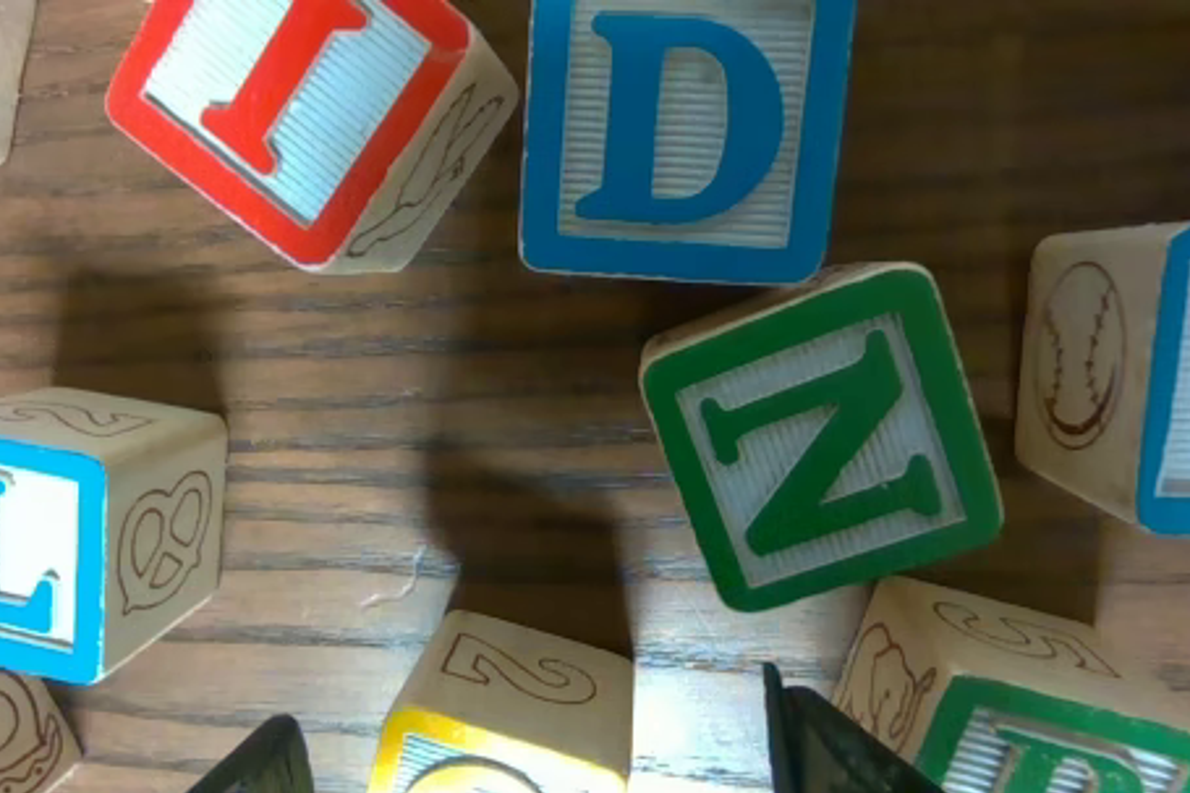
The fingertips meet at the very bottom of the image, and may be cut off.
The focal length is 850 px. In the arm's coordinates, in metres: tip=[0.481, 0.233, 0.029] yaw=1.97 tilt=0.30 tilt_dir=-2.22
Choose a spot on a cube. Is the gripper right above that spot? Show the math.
Cube: pixel (53, 482)
Where the gripper would land: (523, 763)
Gap right in the picture ≈ -0.056 m
Gap up in the picture ≈ 0.031 m
Picture right, in the arm's axes = (cos(yaw), sin(yaw)) = (cos(1.97), sin(1.97)) = (-0.389, 0.921)
Picture up, in the arm's axes = (-sin(yaw), cos(yaw)) = (-0.921, -0.389)
Move = gap right × picture right + gap up × picture up = -0.056 × (-0.389, 0.921) + 0.031 × (-0.921, -0.389) = (-0.007, -0.064) m
New position = tip + move = (0.481, 0.233) + (-0.007, -0.064) = (0.474, 0.169) m
Distance to move = √((-0.007)² + (-0.064)²) = 0.064 m
Lined up (within 0.02 m)? 0.064 ≥ 0.02, so no
